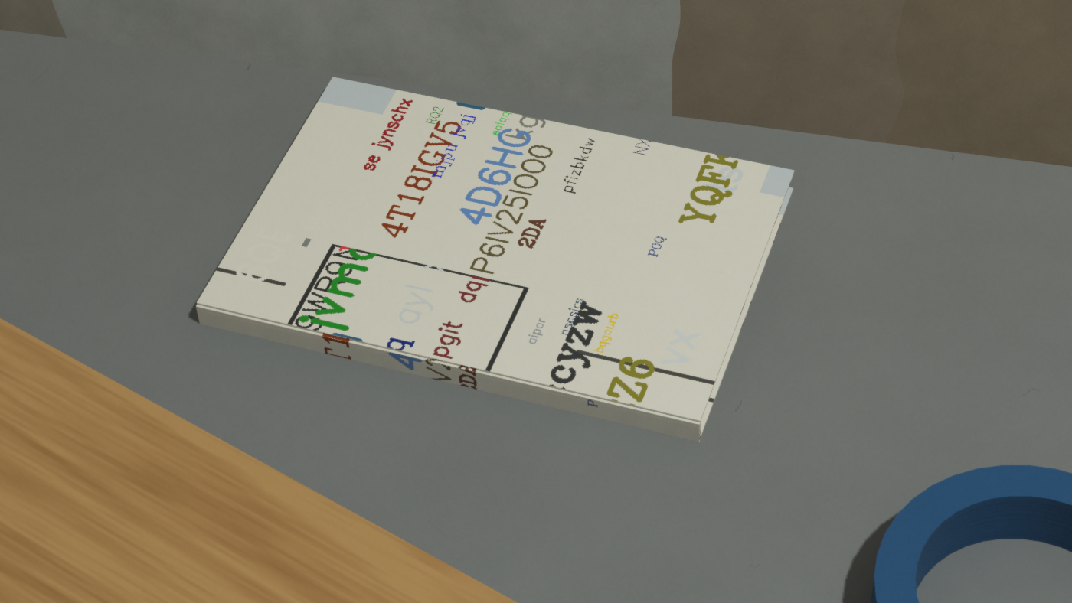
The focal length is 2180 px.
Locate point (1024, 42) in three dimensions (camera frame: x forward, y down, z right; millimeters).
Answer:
(1102, -131, 247)

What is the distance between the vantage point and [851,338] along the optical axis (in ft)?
2.683

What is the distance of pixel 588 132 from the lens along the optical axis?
885 mm

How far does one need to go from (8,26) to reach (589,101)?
34.4 cm

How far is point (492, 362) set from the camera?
802 mm

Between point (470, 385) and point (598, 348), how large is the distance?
4.9 cm

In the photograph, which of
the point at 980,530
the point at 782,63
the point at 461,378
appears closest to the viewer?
the point at 980,530

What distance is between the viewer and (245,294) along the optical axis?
32.70 inches

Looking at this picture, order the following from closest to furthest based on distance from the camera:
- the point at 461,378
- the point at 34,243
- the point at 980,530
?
the point at 980,530 < the point at 461,378 < the point at 34,243

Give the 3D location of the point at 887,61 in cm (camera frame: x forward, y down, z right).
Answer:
(113.2, -12.5, 18.2)

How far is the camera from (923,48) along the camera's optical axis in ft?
3.676

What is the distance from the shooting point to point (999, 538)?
75.2 cm

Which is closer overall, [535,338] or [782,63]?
[535,338]

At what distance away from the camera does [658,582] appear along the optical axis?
0.745 m

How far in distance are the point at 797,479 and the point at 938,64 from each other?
414mm

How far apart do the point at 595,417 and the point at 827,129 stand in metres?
0.425

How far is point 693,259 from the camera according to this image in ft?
2.736

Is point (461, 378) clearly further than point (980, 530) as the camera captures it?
Yes

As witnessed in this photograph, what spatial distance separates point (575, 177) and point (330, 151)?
101mm

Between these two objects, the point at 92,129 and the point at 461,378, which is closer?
the point at 461,378

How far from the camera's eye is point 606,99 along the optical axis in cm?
119.7

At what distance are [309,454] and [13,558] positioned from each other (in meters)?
0.110

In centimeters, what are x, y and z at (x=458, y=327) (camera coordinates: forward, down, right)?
(81.5, 1.0, -2.9)
